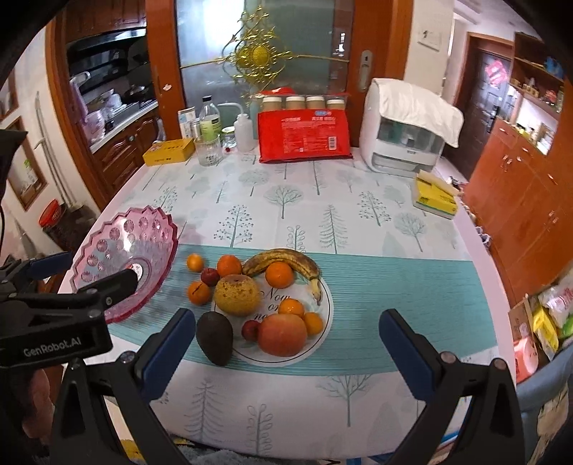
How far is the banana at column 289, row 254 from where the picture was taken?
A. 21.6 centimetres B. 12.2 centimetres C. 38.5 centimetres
C

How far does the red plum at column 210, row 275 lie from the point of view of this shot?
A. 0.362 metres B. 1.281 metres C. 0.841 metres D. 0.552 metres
A

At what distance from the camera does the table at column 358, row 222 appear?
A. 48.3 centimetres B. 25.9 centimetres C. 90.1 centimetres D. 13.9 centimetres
A

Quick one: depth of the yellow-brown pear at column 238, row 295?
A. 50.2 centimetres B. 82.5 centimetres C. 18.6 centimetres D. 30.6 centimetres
D

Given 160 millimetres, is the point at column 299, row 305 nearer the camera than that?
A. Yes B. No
B

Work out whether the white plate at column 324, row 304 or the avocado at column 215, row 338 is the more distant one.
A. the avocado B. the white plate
B

